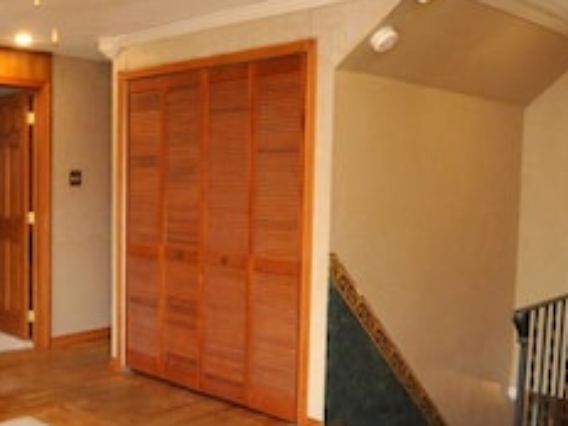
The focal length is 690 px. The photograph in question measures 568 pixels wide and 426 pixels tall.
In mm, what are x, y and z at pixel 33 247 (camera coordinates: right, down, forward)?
(-2074, 284, 5415)

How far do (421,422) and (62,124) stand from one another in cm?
349

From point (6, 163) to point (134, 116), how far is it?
1.54 m

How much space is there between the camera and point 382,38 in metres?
3.92

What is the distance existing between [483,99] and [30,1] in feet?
10.8

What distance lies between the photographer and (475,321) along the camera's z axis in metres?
5.58

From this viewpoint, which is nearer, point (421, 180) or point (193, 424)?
point (193, 424)

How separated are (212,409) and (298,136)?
1.74m

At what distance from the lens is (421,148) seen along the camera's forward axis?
188 inches

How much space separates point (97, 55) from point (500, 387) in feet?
13.8

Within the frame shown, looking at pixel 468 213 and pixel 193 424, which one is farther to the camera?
pixel 468 213

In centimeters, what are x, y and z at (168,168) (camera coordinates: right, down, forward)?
(-81, -30, 467)

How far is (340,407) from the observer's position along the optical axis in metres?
4.14

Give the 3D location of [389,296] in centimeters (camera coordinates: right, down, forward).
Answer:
(60, 52, 452)

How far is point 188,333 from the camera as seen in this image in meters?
4.61

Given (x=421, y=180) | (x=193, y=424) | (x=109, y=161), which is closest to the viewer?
(x=193, y=424)

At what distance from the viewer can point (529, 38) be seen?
16.3 feet

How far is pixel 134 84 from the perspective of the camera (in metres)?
4.85

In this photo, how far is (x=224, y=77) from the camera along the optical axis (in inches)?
173

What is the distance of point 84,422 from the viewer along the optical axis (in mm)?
3856

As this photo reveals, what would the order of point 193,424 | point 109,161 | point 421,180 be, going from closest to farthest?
1. point 193,424
2. point 421,180
3. point 109,161

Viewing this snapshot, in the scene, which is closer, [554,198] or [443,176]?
[443,176]

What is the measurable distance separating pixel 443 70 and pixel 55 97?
2.93 metres
